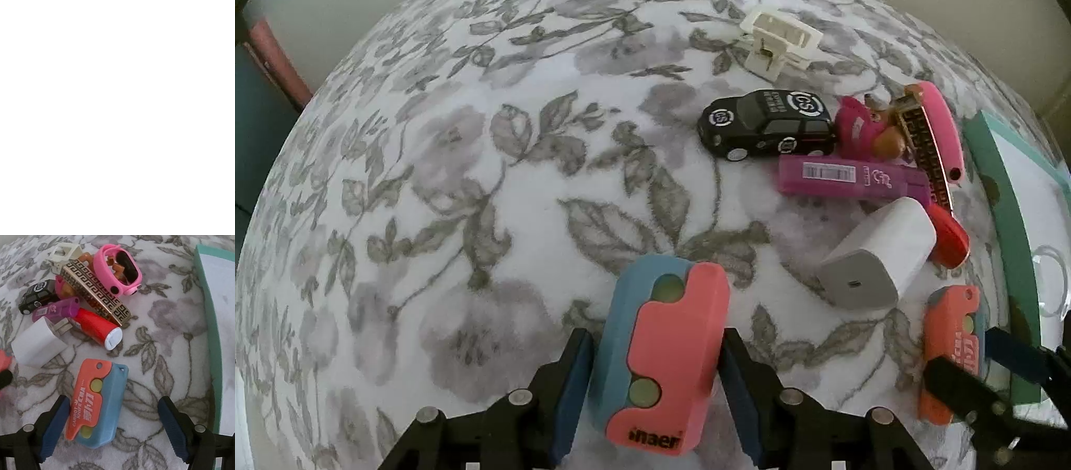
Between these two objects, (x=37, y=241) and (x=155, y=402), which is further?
(x=37, y=241)

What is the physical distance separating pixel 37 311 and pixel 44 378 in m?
0.081

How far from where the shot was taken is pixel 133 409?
122 millimetres

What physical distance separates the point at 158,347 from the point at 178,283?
0.280 ft

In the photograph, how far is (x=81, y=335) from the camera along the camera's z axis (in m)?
0.155

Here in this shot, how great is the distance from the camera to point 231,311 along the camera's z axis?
130mm

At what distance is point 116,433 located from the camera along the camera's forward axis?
11.7 cm

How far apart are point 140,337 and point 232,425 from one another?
0.123 metres

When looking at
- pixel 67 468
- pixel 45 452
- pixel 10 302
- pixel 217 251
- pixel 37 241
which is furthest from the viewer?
pixel 37 241

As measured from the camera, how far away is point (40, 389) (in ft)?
0.470

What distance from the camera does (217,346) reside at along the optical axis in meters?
0.100

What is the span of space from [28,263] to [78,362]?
0.269 metres

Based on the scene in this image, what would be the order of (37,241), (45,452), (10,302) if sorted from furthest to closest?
(37,241) > (10,302) > (45,452)

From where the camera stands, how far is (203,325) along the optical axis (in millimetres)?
135

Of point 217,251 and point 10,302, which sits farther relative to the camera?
point 10,302

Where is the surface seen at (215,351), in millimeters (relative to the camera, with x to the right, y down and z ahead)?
(79, -1, 107)

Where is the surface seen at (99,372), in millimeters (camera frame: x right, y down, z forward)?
(-13, 15, 114)

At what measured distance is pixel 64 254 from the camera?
0.193 meters

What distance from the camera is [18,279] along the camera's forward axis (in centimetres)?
22.7

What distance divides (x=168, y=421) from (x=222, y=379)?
4.7cm

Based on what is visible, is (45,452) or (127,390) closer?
(45,452)

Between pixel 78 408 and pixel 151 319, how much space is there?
0.348 ft

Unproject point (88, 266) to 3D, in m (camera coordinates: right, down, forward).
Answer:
(-0.028, -0.085, 0.132)
